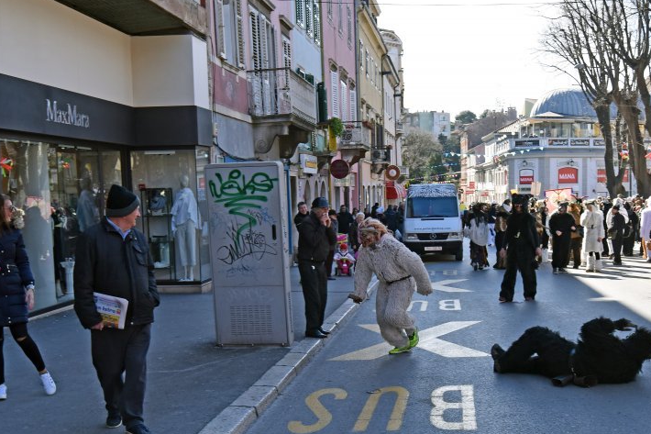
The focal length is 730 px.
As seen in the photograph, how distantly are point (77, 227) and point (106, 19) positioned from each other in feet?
12.2

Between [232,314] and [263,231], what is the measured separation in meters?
1.07

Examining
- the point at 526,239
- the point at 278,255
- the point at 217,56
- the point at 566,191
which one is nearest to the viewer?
the point at 278,255

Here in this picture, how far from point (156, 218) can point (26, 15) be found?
5.18m

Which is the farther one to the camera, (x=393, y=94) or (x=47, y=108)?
(x=393, y=94)

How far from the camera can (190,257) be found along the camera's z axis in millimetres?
14659

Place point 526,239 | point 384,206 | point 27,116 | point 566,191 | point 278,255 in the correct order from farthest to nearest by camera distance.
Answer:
point 384,206 → point 566,191 → point 526,239 → point 27,116 → point 278,255

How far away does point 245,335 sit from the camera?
8750 mm

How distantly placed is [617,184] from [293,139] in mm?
23488

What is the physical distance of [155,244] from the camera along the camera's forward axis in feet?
48.4

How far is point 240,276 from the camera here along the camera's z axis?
872 centimetres

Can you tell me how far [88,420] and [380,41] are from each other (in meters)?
47.4

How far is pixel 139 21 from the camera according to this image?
13.2 meters

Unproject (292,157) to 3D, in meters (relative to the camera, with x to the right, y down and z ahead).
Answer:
(-1.02, -1.81, 22.13)

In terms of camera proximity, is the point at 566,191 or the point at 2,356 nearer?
the point at 2,356

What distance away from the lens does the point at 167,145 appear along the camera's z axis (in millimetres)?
14213

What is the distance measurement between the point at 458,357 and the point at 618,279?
30.8 feet

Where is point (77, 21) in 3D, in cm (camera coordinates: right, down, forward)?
(-416, -327, 1219)

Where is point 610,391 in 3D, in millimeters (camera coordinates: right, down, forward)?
(2555, 1564, 6592)

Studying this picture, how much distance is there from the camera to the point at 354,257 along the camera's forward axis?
741 inches

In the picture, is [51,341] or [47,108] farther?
[47,108]

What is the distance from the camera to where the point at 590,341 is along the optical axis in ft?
21.8

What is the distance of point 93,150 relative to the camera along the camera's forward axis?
1326 centimetres
